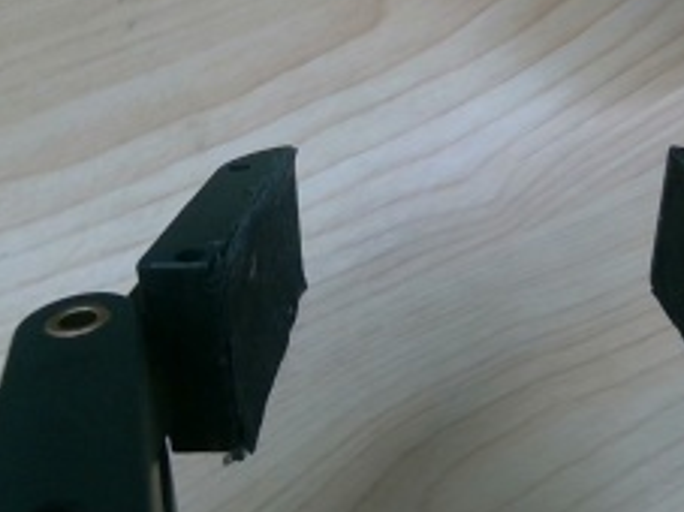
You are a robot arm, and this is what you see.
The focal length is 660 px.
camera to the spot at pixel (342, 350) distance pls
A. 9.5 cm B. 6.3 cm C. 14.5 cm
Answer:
C
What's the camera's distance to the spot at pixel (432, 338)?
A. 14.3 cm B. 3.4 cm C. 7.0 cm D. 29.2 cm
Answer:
A
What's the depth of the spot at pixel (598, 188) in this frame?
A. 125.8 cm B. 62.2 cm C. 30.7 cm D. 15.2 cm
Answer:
D
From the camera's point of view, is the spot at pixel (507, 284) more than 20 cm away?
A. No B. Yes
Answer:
A
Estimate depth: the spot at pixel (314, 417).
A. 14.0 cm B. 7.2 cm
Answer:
A
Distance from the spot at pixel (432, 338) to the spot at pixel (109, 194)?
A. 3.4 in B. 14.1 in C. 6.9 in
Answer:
A
